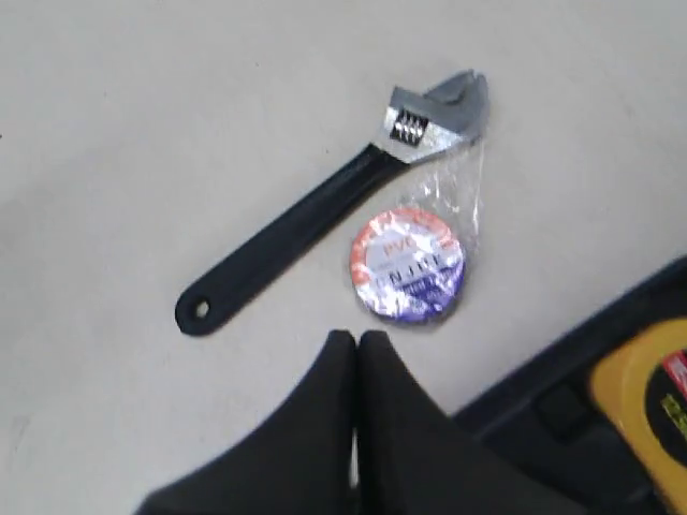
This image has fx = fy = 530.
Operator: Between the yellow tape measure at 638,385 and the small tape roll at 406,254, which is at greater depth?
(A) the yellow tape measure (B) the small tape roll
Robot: B
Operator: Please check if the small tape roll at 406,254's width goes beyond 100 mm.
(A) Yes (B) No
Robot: B
